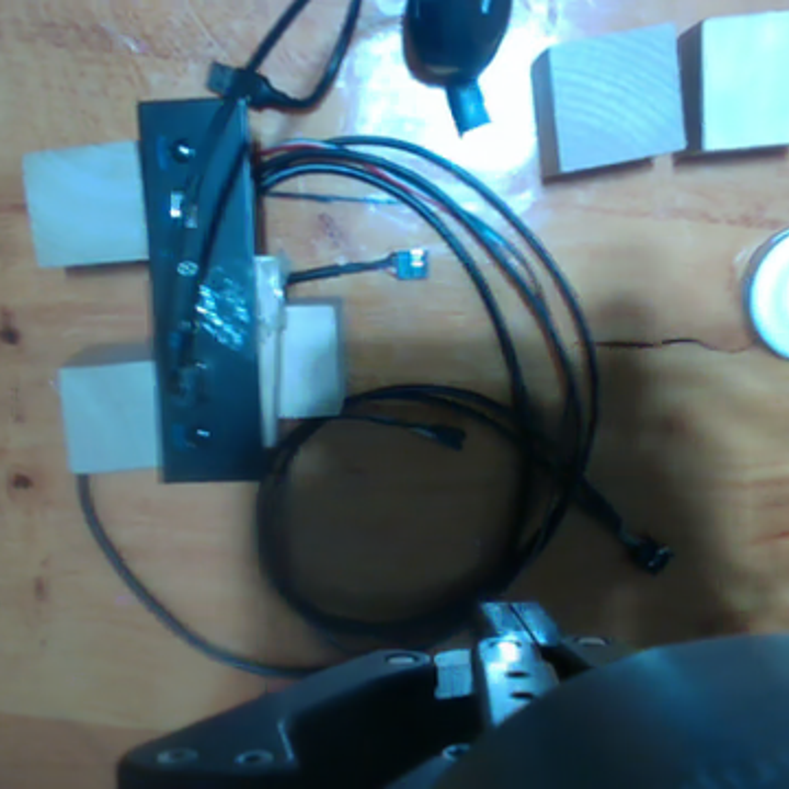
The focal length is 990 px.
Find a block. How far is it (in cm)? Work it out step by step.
Location: (608, 106)
Opposite edges: (538, 113), (681, 87)
Size in the image = sqrt((681 - 538)**2 + (113 - 87)**2) = 145 px
Real size ~ 5.5 cm
Distance from the camera = focal length * real size / size in the image = 990 * 5.5 / 145 = 37.6 cm
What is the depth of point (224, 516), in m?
0.484
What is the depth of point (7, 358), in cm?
47.5
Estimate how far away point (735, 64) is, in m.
0.383
